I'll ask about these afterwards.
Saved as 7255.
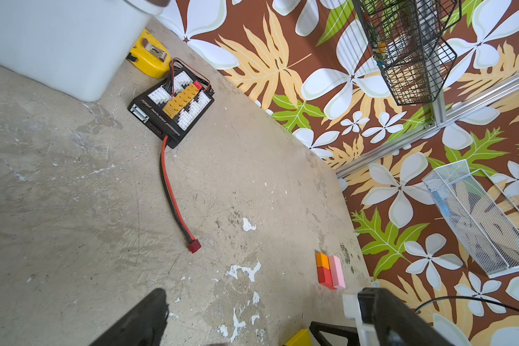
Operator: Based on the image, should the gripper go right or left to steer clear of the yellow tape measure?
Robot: right
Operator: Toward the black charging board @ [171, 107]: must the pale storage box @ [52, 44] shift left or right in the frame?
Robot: right
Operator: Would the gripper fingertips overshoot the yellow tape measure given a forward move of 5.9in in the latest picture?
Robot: no
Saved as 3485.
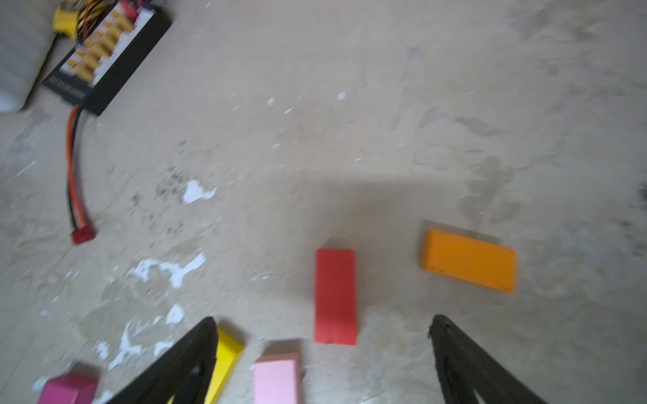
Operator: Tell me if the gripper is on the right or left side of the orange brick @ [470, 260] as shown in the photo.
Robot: left
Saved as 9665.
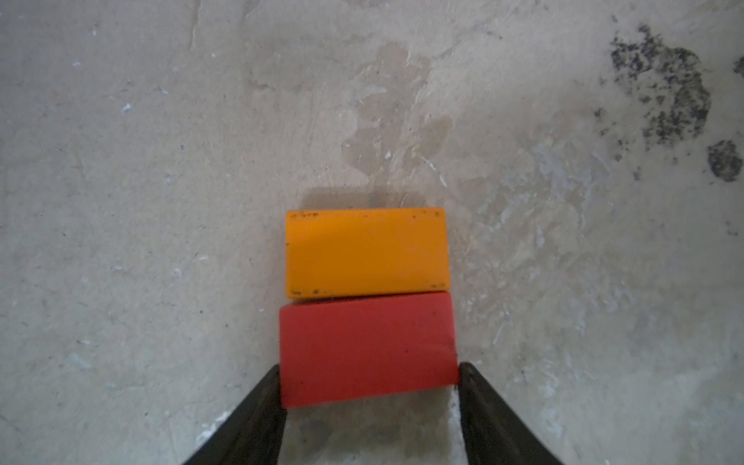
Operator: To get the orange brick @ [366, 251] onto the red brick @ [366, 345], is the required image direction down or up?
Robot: down
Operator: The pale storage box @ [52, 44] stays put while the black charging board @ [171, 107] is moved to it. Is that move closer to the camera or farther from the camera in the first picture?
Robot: closer
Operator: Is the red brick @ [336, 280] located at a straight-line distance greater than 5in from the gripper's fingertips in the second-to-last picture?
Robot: no
